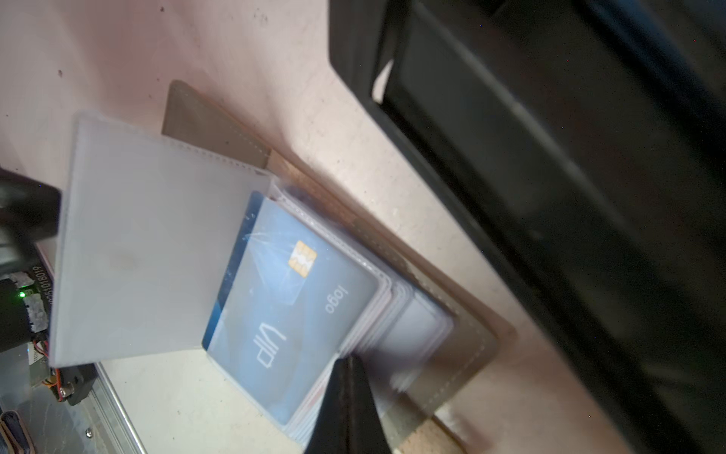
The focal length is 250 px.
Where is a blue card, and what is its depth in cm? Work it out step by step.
Pixel: (296, 292)
Endpoints: (224, 276), (335, 353)
Span in the image = √((335 − 224)² + (353 − 276)²) = 135 px
Real span ≈ 5.5 cm
Distance = focal length × real span / span in the image = 250 × 5.5 / 135 = 10.2 cm
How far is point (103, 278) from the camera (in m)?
0.078
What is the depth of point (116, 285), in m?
0.081
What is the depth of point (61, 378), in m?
0.245
